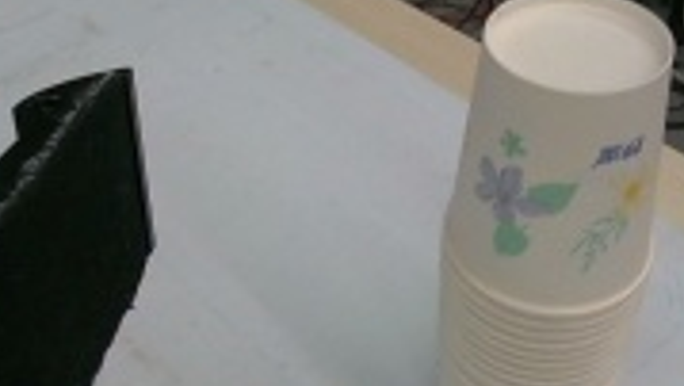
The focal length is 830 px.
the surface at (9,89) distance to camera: 0.54 m
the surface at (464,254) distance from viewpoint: 0.27 m
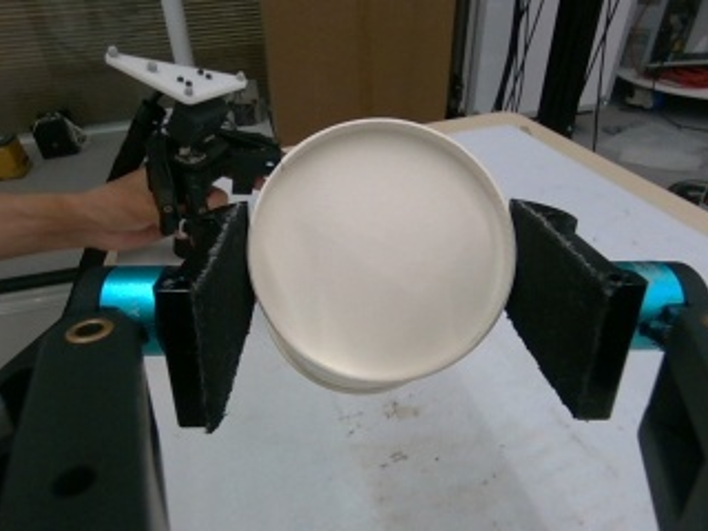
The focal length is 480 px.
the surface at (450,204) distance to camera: 0.11 m
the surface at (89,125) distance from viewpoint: 2.02 m
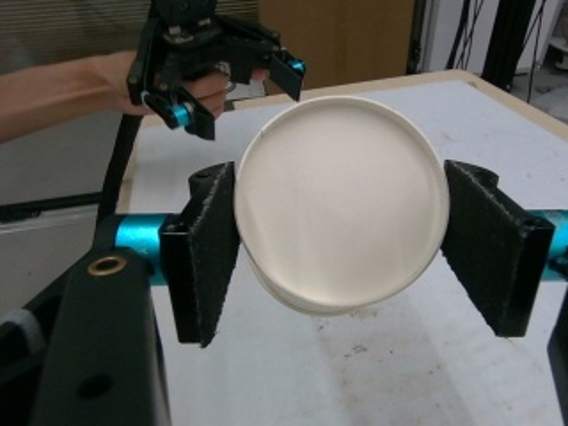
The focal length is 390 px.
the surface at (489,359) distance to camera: 0.24 m
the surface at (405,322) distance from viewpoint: 0.27 m
